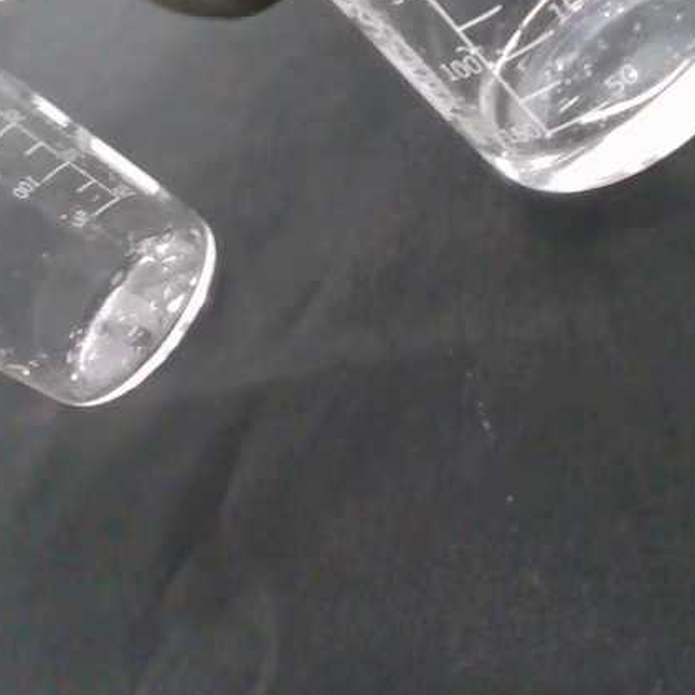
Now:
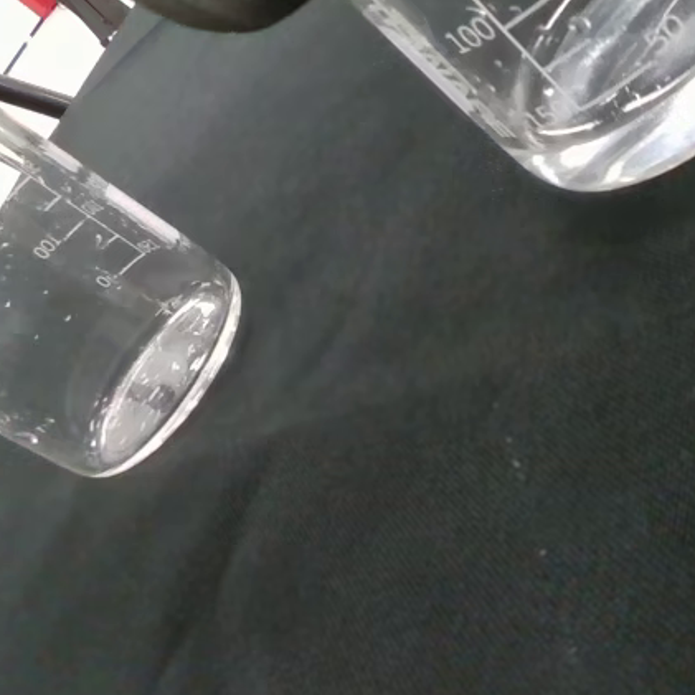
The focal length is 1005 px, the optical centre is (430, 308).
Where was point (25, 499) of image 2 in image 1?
[2, 421]
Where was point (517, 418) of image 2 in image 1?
[487, 387]
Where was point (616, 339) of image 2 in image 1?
[571, 327]
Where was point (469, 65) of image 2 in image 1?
[455, 86]
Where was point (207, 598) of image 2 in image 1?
[207, 522]
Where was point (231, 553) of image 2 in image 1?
[227, 484]
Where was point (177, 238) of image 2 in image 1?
[156, 190]
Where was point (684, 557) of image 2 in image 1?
[623, 509]
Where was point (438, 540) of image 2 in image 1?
[420, 484]
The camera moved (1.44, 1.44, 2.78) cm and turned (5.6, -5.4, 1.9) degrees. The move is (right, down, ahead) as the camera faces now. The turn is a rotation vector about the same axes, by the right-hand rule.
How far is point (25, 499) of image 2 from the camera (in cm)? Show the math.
Same point in image 1: (2, 421)
Lens distortion: small
With the camera's turn undone = (2, 421) rotated by (-5.6, 5.4, -1.9) degrees = (109, 529)
Disparity in x = 109 - 25 = 84 px
Pixels from centre = 109 - 430 = -321 px
Depth = (focal length * move right - pixels from centre * move ahead) / disparity = (1005 * 1.44 - (-321) * 2.78) / 84 = (1447.2 - (-892.38)) / 84 = 2339.58 / 84 = 27.9 cm
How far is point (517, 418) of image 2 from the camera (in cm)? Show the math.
Same point in image 1: (487, 387)
Lens distortion: small
With the camera's turn undone = (487, 387) rotated by (-5.6, 5.4, -1.9) degrees = (589, 485)
Disparity in x = 589 - 517 = 72 px
Pixels from centre = 589 - 430 = 159 px
Depth = (focal length * move right - pixels from centre * move ahead) / disparity = (1005 * 1.44 - 159 * 2.78) / 72 = (1447.2 - 442.02) / 72 = 1005.18 / 72 = 14.0 cm
